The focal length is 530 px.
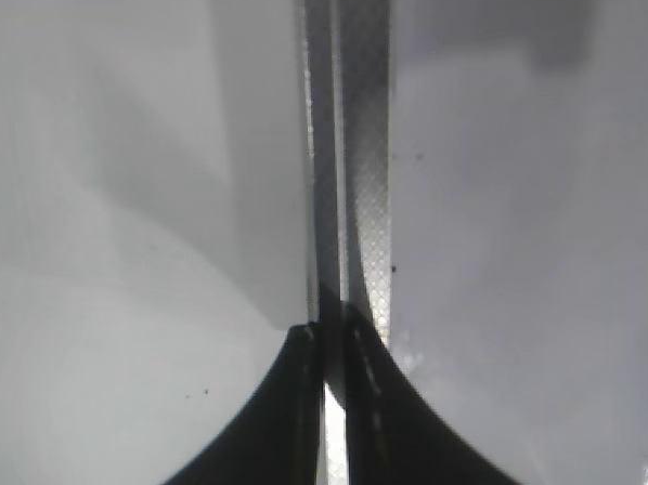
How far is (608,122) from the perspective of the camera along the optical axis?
0.106m

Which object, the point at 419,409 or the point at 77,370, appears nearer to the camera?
the point at 419,409

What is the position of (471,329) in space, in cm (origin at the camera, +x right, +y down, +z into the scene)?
(3.4, 2.0, 12.3)

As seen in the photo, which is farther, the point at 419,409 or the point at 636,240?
the point at 636,240

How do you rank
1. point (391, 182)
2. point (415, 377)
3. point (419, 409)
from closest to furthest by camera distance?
point (419, 409), point (391, 182), point (415, 377)

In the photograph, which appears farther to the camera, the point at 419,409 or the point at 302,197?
the point at 302,197

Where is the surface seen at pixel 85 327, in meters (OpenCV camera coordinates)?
(-0.053, 0.019, 0.121)

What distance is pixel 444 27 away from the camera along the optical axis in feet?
0.307

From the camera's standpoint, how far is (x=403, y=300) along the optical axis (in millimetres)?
118

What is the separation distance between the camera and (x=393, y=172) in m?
0.104

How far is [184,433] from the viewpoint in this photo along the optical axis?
0.136 m

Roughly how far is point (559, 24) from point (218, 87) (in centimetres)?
6.4

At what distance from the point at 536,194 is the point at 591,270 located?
2.4 centimetres

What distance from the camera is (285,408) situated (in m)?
0.084

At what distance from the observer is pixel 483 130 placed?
103 mm

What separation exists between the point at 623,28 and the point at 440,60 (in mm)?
35

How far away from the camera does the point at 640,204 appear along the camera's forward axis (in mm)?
115

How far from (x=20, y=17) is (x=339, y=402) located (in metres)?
0.098

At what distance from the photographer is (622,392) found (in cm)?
13.7

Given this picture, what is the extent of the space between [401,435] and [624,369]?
0.085m

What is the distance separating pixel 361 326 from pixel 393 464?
46mm

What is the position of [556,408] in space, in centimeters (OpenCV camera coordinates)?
(5.9, 4.2, 13.7)

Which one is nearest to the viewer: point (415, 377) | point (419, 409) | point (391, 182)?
point (419, 409)
